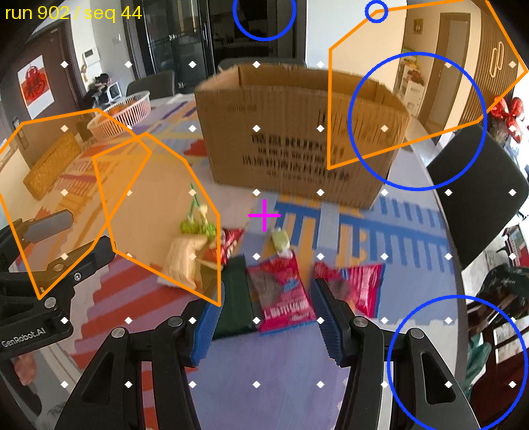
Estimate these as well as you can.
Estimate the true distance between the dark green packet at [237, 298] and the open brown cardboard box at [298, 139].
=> 6.9 inches
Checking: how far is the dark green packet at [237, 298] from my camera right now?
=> 7.6 inches
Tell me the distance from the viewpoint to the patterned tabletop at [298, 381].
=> 5.9 inches
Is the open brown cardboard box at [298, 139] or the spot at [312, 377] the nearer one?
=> the spot at [312, 377]
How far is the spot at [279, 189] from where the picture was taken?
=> 10.9 inches
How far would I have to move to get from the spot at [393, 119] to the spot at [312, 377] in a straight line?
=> 10.1 inches
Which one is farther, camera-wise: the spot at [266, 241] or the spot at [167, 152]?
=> the spot at [167, 152]
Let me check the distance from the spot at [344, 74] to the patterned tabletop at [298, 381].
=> 15.4 inches
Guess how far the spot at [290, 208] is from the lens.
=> 10.6 inches
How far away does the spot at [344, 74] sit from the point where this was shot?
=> 8.9 inches
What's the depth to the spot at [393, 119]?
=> 5.7 inches
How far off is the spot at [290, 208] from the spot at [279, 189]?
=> 1.2 inches
